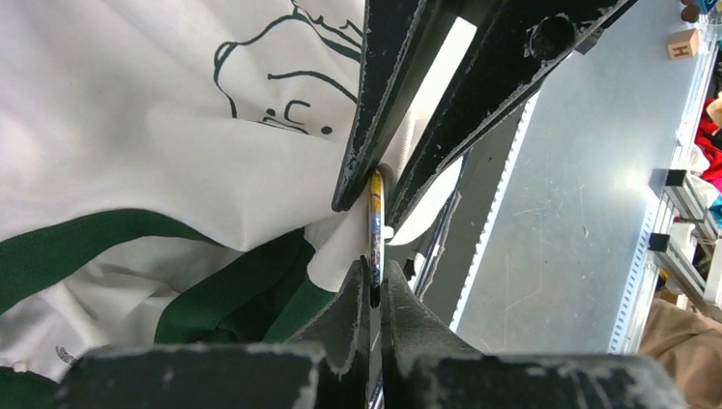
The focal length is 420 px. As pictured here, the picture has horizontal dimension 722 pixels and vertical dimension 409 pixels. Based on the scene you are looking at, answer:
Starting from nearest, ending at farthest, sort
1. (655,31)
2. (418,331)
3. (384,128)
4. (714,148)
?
(418,331)
(384,128)
(655,31)
(714,148)

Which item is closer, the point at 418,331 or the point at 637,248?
the point at 418,331

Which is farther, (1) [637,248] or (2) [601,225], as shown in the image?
(1) [637,248]

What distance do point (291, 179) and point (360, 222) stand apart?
2.24 inches

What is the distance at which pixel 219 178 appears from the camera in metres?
0.195

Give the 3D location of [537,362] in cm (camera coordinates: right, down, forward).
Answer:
(1.4, 1.2, 3.2)

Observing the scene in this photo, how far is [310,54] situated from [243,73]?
0.037 metres

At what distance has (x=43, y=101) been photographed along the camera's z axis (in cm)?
19.4

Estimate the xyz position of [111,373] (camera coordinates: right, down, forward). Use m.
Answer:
(-0.019, 0.013, 0.033)

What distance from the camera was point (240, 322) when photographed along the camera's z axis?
0.675ft

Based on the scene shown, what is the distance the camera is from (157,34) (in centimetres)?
20.9

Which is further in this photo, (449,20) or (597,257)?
(597,257)

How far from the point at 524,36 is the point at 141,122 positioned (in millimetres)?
190

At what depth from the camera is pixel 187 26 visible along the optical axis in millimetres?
210

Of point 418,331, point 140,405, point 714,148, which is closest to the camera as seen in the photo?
point 140,405

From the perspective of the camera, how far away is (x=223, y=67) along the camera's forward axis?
22.1cm

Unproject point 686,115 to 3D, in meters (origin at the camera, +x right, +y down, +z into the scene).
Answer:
(0.557, -0.152, 0.683)

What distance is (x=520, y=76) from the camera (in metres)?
0.088

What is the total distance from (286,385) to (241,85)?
0.216 meters

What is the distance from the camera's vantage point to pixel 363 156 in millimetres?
119

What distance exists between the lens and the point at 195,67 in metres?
0.218

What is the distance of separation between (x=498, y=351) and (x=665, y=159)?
18.52 inches

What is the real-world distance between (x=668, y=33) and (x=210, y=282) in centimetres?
73.8
